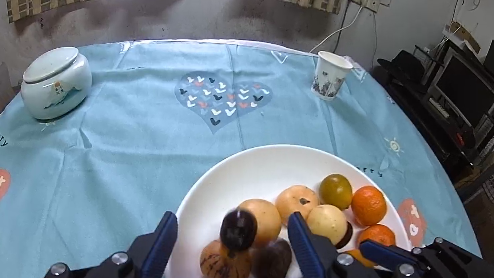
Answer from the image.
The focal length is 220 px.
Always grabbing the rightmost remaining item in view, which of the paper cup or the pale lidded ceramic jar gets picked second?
the pale lidded ceramic jar
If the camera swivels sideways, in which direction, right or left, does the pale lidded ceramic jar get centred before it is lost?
left
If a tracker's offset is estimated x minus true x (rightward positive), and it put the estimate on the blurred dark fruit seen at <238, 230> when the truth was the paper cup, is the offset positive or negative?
negative
